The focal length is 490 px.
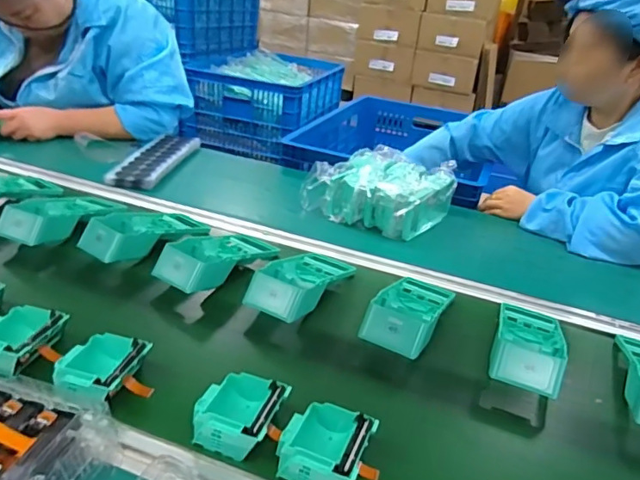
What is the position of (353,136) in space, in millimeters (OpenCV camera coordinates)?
(119, -362, 1737)

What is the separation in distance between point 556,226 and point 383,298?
494 mm

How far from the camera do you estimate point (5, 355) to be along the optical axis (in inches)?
20.27

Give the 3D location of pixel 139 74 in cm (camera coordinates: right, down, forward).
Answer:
(-42.5, -39.2, 121.1)

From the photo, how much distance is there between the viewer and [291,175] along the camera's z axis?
1208 mm

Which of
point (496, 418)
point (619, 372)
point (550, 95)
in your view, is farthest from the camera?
point (550, 95)

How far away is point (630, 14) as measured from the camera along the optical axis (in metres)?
0.856

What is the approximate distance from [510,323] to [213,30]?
79.64 inches

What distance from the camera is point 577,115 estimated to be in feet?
3.425

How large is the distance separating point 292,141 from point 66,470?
929 mm

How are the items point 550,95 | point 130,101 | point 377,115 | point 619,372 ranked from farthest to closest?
point 377,115
point 130,101
point 550,95
point 619,372

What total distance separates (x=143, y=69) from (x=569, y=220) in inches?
39.95

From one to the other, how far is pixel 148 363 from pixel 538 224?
0.781 metres

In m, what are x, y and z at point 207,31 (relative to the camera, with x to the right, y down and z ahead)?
(-0.483, -0.897, 2.189)

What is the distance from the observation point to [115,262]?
73.1 centimetres

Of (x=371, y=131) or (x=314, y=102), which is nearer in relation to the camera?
(x=371, y=131)

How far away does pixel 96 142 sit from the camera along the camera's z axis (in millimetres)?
1094

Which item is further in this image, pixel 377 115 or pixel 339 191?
pixel 377 115

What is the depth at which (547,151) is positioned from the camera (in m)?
1.115

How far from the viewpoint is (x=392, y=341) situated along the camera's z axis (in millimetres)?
592

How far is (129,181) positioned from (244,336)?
1.652 ft

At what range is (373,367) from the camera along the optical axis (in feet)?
1.959
